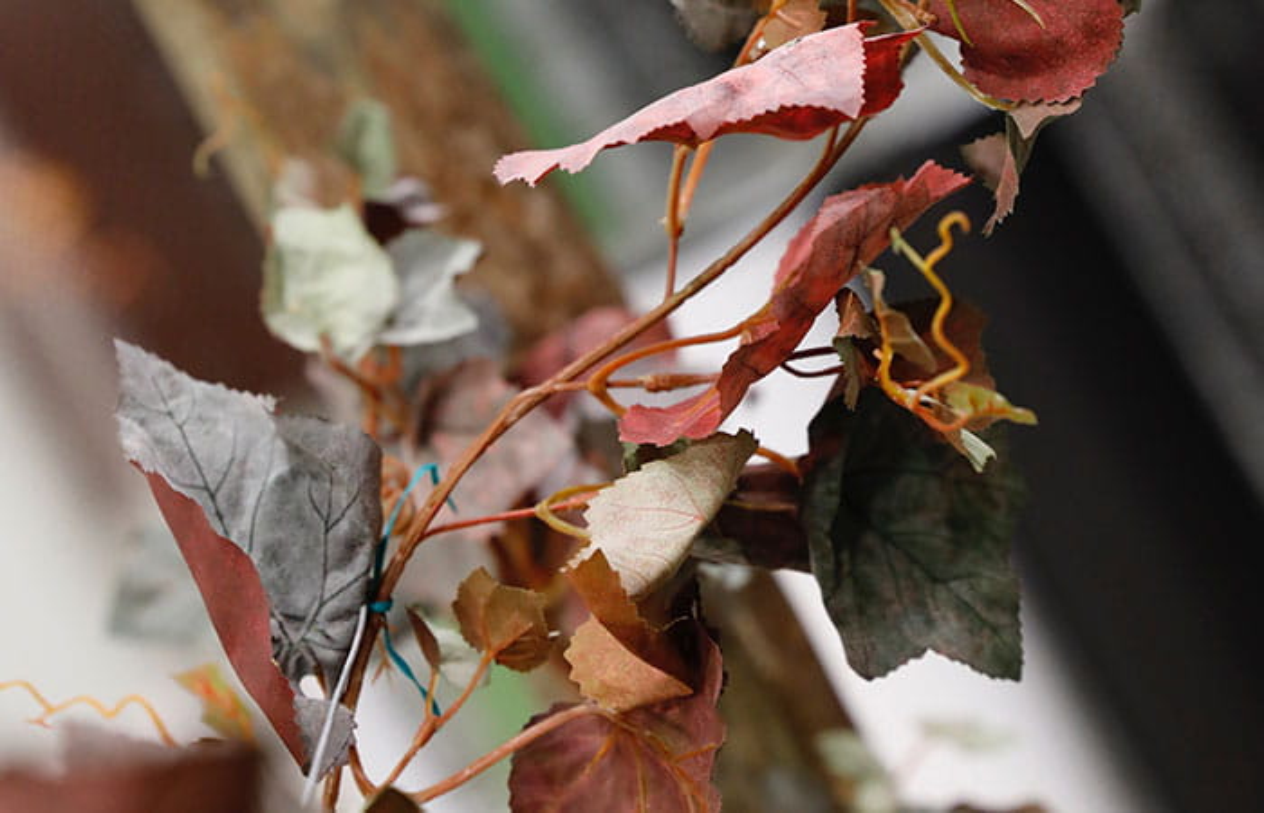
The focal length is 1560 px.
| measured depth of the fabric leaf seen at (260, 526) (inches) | 10 |
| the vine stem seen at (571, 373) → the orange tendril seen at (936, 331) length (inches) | 2 |
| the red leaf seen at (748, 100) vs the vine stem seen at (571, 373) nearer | red leaf |
